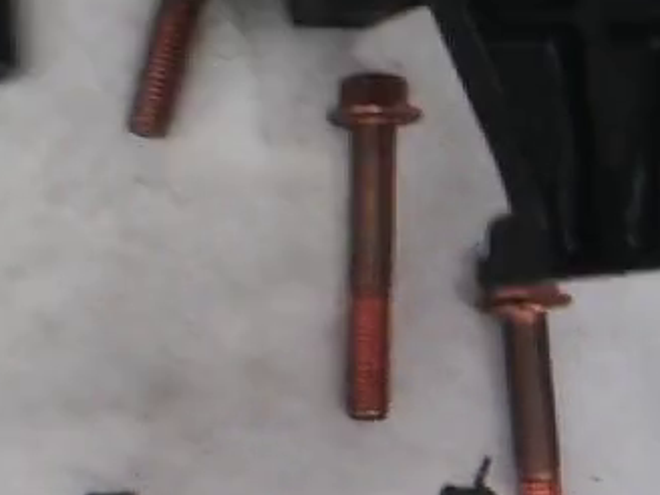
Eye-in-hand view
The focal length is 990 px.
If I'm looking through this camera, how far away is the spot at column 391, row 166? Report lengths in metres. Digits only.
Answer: 0.216
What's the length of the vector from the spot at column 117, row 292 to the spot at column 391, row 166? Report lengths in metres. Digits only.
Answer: 0.065
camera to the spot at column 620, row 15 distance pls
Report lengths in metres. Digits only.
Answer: 0.123
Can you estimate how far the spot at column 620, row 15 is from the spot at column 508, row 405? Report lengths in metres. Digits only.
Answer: 0.120
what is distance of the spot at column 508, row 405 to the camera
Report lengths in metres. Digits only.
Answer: 0.225
